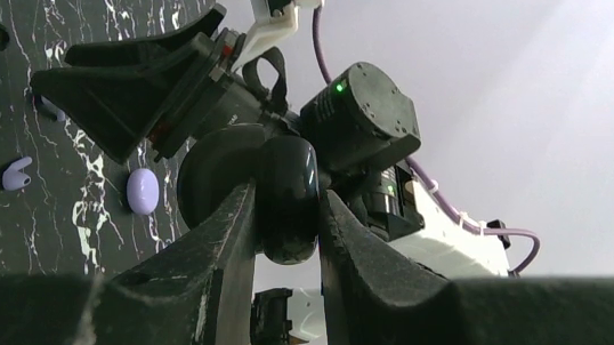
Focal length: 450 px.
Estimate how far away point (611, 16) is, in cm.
82.6
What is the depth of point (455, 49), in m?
0.869
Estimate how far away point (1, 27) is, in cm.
29.9
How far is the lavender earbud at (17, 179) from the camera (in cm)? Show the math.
Physical size: about 2.1 cm
Endpoints: (17, 160), (17, 190)
Size in pixels = 190 - 160 = 30 px
Distance from the camera = focal length * physical size / size in pixels = 450 * 2.1 / 30 = 31.5 cm
